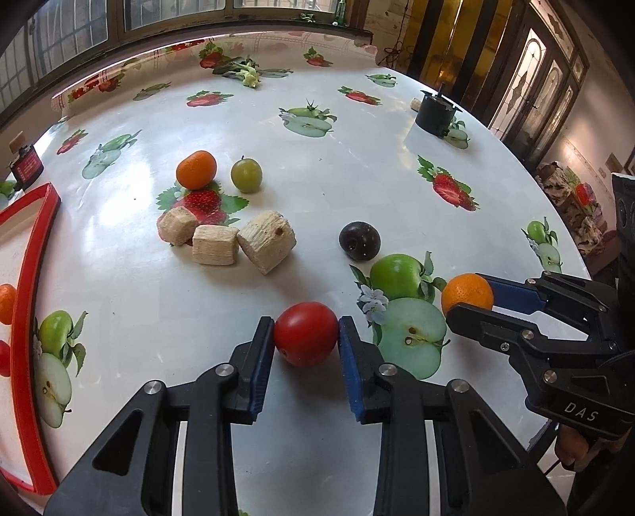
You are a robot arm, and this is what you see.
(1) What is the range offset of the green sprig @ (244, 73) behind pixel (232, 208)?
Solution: Around 151 millimetres deeper.
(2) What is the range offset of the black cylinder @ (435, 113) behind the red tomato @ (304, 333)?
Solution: Around 185 millimetres deeper.
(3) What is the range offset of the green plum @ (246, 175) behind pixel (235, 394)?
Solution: Around 107 millimetres deeper.
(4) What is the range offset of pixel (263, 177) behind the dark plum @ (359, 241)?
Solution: Around 49 millimetres deeper.
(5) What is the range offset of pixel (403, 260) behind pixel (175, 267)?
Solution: Around 26 millimetres deeper.
